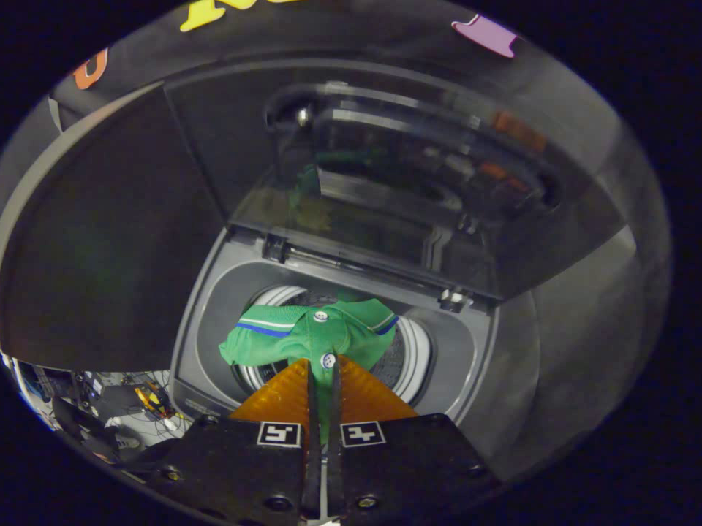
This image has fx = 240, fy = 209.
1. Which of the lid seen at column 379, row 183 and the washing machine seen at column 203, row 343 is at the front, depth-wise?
The lid.
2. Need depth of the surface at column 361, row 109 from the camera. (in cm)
11.5 cm.
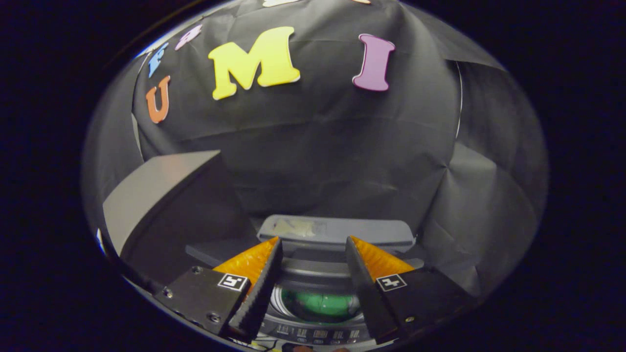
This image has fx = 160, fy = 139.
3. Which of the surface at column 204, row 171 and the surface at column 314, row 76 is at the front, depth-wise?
The surface at column 204, row 171.
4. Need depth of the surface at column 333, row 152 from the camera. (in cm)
64.4 cm.
